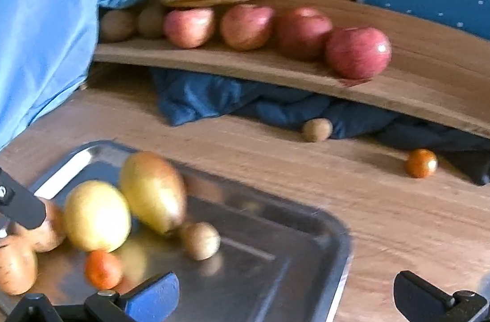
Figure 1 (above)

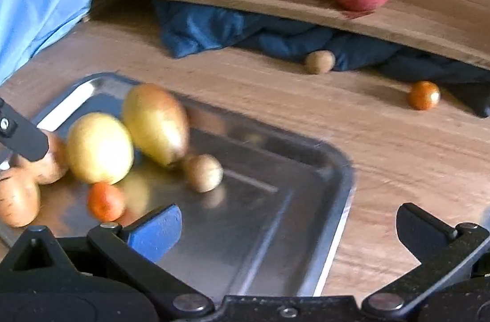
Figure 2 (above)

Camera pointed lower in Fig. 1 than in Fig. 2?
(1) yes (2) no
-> (2) no
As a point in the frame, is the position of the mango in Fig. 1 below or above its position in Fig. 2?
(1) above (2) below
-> (2) below
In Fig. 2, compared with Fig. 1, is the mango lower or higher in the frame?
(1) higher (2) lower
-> (1) higher
